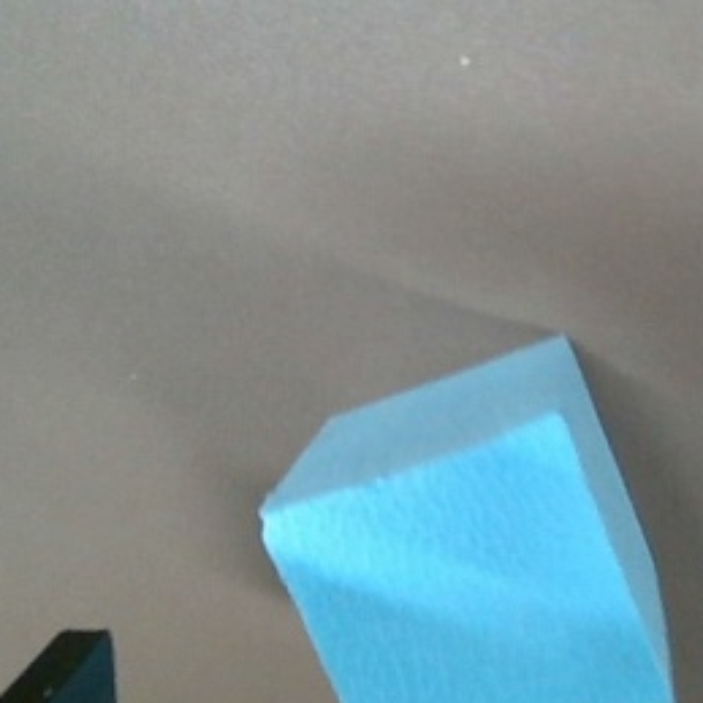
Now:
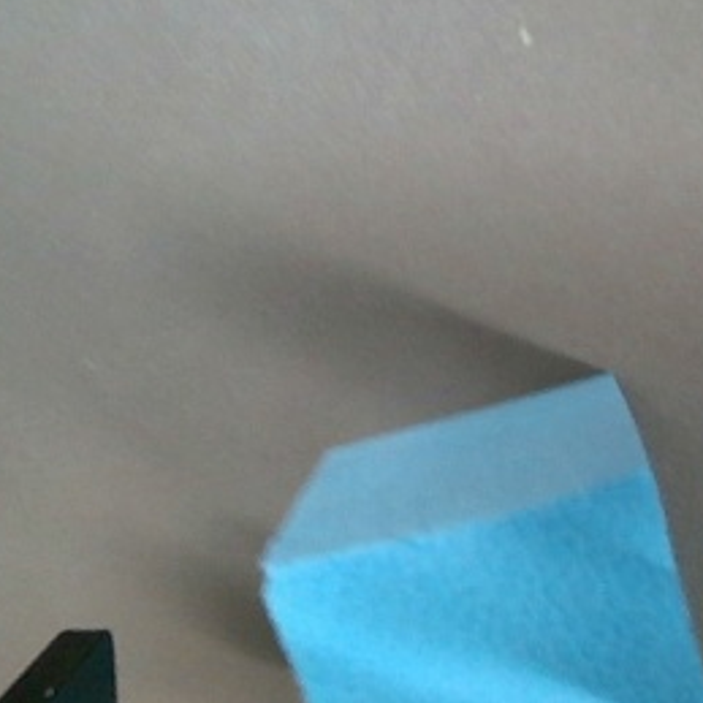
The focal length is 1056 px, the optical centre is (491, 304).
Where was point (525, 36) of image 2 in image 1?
[461, 59]
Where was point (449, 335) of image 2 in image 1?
[426, 323]
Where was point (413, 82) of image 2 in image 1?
[370, 110]
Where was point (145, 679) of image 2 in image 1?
[206, 640]
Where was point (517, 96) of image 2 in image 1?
[460, 111]
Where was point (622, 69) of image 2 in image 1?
[549, 77]
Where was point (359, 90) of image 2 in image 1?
[325, 122]
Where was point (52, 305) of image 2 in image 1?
[92, 332]
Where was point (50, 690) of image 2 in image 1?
on the gripper
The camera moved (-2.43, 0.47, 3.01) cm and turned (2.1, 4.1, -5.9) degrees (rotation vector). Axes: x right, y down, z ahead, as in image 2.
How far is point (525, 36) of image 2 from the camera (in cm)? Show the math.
Match in image 1: (461, 59)
Lens distortion: small
Corrected for the turn = (461, 59) rotated by (-2.1, -4.1, 5.9) degrees = (409, 93)
Parallax in x = 409 - 525 = -116 px
Pixels from centre = 409 - 491 = -82 px
Depth = (focal length × move right - pixels from centre × move ahead) / parallax = (1056 × (-2.43) - (-82) × 3.01) / (-116) = (-2566.08 - (-246.82)) / (-116) = -2319.26 / (-116) = 20.0 cm
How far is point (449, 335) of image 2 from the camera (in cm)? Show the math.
Match in image 1: (426, 323)
Lens distortion: small
Corrected for the turn = (426, 323) rotated by (-2.1, -4.1, 5.9) degrees = (346, 351)
Parallax in x = 346 - 449 = -103 px
Pixels from centre = 346 - 491 = -145 px
Depth = (focal length × move right - pixels from centre × move ahead) / parallax = (1056 × (-2.43) - (-145) × 3.01) / (-103) = (-2566.08 - (-436.45)) / (-103) = -2129.63 / (-103) = 20.7 cm
